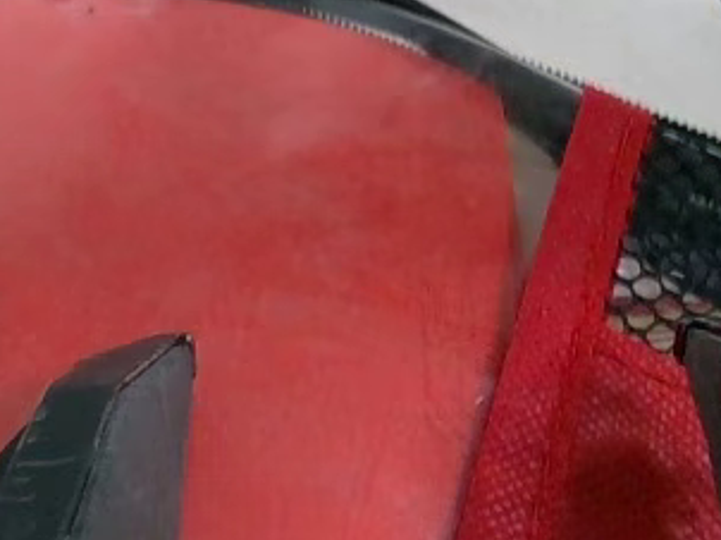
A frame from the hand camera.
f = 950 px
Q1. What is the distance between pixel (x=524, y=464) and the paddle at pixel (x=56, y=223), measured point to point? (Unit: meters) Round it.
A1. Approx. 0.07 meters

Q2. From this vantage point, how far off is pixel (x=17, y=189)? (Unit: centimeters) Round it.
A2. Approx. 13 centimeters

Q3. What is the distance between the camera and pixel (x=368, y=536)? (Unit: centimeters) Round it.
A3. Approx. 11 centimeters

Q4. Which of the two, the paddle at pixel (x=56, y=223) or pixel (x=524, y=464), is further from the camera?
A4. The paddle at pixel (x=56, y=223)

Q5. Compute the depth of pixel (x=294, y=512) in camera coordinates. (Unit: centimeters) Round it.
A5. Approx. 11 centimeters

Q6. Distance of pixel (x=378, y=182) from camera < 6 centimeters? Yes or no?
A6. No

